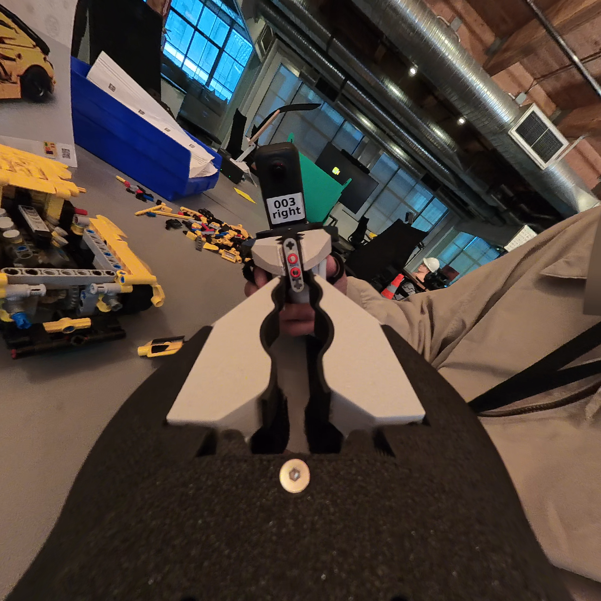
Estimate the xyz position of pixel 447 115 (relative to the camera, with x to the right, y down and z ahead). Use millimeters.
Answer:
(2514, -3150, 4305)

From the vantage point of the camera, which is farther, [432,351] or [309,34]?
[309,34]

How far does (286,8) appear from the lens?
13.858 feet

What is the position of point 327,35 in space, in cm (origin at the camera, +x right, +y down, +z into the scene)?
(45.1, -440.9, 420.1)

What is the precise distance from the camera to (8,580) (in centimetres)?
9.9

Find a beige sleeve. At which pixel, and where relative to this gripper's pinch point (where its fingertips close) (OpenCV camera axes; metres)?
(455, 325), offset (0.234, 0.052, 0.227)

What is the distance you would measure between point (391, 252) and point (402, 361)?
131.3 centimetres

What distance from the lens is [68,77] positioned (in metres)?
0.33

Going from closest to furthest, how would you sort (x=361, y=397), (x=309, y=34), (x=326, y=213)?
(x=361, y=397)
(x=326, y=213)
(x=309, y=34)

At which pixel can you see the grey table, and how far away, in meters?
(201,292), 0.318 meters

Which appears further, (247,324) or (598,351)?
(598,351)

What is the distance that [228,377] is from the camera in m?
0.07

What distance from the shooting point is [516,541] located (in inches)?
1.76

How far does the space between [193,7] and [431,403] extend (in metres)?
7.27

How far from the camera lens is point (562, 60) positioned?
9.116ft

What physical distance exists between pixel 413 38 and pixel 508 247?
10.576 ft

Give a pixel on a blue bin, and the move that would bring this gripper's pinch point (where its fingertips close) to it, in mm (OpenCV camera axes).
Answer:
(130, 136), offset (-285, -260, 270)

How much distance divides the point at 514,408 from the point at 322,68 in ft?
21.65

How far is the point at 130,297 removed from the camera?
202 mm

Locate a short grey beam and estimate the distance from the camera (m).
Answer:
(294,266), 0.145 m

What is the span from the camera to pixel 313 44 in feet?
15.30

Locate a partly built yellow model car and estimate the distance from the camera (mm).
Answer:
[65,276], 160 mm
